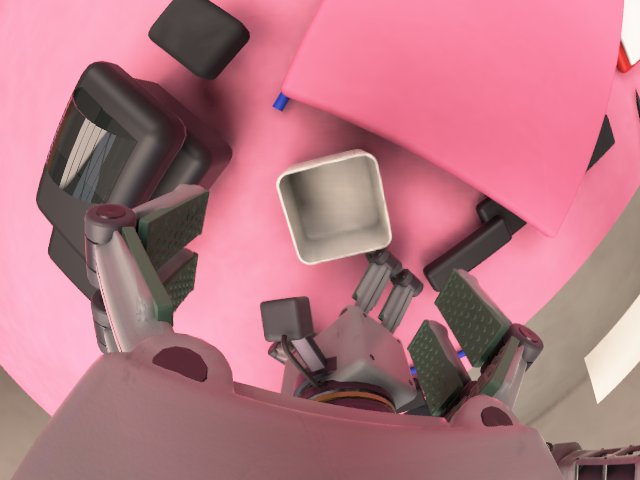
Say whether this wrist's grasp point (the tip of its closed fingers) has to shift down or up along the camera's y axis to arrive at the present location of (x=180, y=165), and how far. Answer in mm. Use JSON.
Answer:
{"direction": "up", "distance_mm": 71}

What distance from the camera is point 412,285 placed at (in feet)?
0.754

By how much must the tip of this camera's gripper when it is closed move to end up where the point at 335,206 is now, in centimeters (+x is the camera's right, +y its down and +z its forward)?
(1.4, -4.9, 13.7)

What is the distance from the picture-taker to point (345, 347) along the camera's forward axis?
168mm

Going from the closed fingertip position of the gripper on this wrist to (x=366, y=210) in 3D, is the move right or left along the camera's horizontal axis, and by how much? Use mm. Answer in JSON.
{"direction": "right", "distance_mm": 43}

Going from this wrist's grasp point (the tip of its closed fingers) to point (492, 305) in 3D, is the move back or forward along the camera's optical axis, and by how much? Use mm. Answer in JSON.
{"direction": "back", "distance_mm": 33}

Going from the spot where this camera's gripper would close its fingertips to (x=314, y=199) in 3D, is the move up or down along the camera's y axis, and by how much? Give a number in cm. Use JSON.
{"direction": "up", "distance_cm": 5.5}

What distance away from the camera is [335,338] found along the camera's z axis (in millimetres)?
185

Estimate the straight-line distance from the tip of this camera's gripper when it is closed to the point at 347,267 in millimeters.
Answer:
164

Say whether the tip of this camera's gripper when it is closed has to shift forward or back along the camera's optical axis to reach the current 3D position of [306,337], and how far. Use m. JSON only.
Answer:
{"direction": "forward", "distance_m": 0.033}

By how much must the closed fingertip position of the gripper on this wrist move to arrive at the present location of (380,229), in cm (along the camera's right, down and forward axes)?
(5.3, -2.7, 12.1)

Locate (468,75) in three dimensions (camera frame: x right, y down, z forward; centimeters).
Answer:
(12.0, -13.2, 18.6)

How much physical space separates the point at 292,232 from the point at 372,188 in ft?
0.283

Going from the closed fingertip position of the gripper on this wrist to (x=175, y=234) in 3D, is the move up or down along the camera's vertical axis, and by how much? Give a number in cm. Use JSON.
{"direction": "up", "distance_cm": 2.0}

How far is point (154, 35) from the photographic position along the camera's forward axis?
0.150m

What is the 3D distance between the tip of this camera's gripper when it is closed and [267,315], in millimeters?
46

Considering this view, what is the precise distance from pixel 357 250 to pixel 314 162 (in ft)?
0.249

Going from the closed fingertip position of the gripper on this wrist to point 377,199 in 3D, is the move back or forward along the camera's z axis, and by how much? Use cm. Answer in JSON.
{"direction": "forward", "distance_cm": 11.3}

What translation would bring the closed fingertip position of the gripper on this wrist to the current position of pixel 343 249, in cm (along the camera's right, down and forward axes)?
(1.9, -1.0, 10.7)
